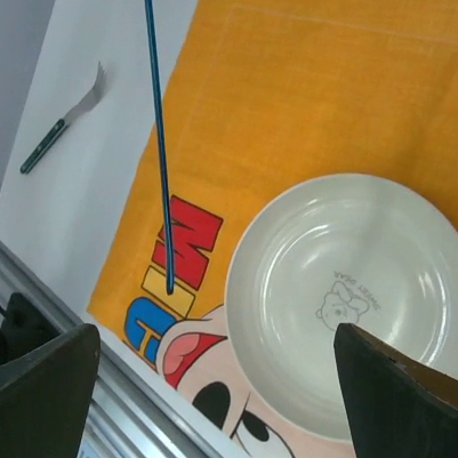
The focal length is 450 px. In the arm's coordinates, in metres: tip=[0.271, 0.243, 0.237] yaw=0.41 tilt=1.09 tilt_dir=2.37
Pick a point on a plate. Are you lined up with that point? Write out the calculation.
Plate: at (353, 248)
Spot straight below the gripper: (394, 323)
Gap right in the picture ≈ -0.029 m
Gap up in the picture ≈ 0.058 m
Picture right, in the arm's axes = (cos(yaw), sin(yaw)) = (cos(0.41), sin(0.41)) = (0.917, 0.399)
Picture up, in the arm's axes = (-sin(yaw), cos(yaw)) = (-0.399, 0.917)
Move = gap right × picture right + gap up × picture up = -0.029 × (0.917, 0.399) + 0.058 × (-0.399, 0.917) = (-0.050, 0.042) m
New position = tip + move = (0.271, 0.243) + (-0.050, 0.042) = (0.221, 0.285) m
Distance to move = √((-0.050)² + 0.042²) = 0.065 m
Lined up (within 0.02 m)? 0.065 ≥ 0.02, so no
